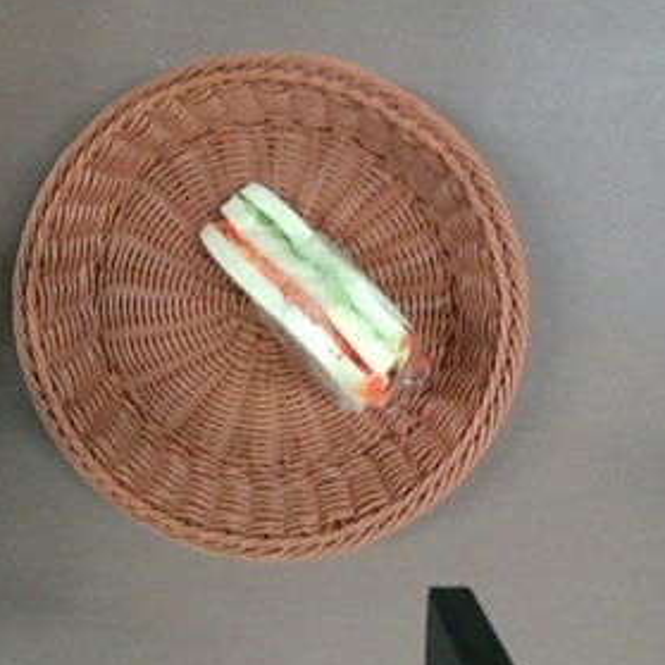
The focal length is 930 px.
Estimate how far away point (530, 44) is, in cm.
54.8
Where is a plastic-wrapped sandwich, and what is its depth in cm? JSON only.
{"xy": [361, 346], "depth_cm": 46.7}
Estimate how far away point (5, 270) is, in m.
0.589
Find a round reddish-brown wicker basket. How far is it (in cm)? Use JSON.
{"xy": [158, 377], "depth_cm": 57.9}
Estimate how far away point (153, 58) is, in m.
0.563
